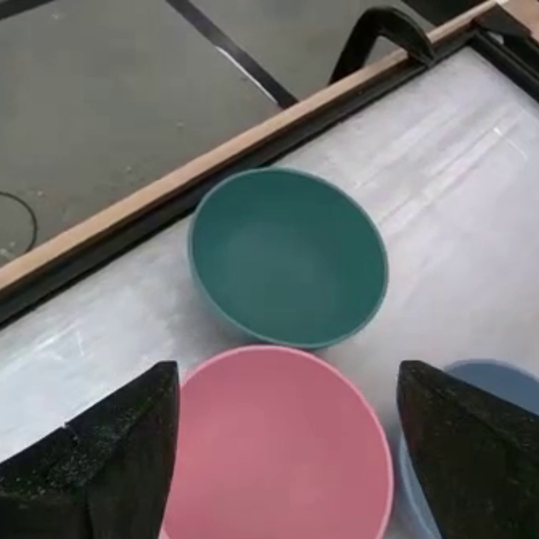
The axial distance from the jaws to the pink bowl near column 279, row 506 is 19 centimetres.
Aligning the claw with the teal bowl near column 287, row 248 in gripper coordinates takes 3 centimetres right and 6 centimetres down.
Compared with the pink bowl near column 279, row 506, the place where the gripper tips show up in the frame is higher.
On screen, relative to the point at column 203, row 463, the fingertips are higher.
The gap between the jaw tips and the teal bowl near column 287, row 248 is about 34 centimetres.
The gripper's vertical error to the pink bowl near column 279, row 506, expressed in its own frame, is 20 centimetres down.
